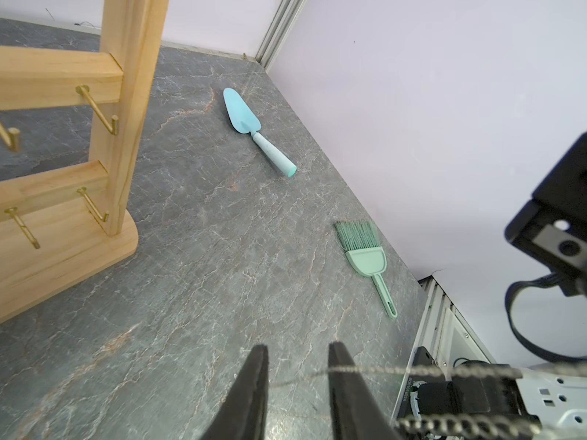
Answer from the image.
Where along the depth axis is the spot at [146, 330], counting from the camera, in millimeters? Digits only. 245
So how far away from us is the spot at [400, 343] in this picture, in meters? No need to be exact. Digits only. 0.45
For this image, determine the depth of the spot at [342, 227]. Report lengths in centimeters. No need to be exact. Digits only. 50
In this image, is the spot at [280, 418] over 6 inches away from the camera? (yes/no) Yes.
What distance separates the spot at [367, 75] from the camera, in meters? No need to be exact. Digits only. 0.57
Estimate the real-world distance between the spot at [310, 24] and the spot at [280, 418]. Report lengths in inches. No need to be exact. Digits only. 29
